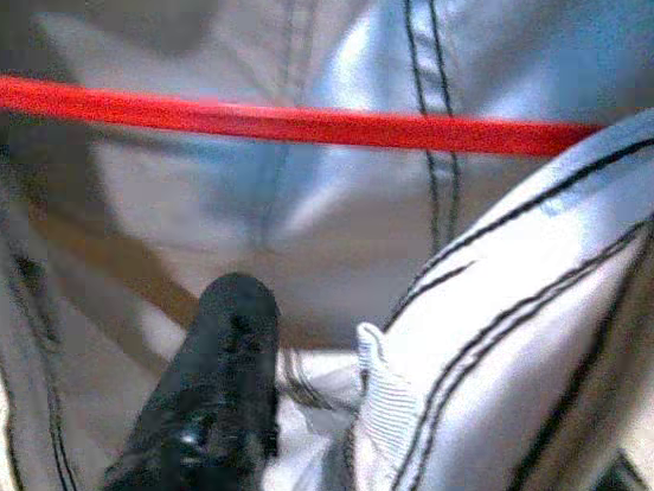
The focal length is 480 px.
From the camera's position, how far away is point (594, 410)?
0.288 ft

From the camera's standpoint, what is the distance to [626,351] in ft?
0.294

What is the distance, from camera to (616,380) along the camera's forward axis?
8.9 cm

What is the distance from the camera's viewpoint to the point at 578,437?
0.087m

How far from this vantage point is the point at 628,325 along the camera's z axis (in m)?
0.090
